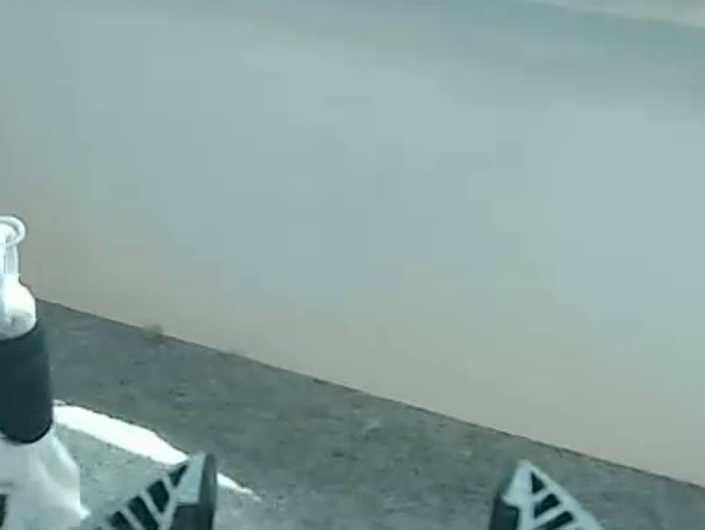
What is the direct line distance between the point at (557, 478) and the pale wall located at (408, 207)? Looks like 17.7 centimetres.
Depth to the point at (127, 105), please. Estimated at 50.3 centimetres.
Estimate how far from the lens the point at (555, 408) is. The depth is 51.3 centimetres.
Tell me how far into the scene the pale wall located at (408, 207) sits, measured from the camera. It's roughly 48.8 centimetres from the lens.
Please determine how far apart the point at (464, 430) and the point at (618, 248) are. Around 14.0 centimetres.
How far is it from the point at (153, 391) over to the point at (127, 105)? Roughly 17.4 centimetres in a straight line.
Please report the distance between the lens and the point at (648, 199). About 45.7 centimetres from the camera.
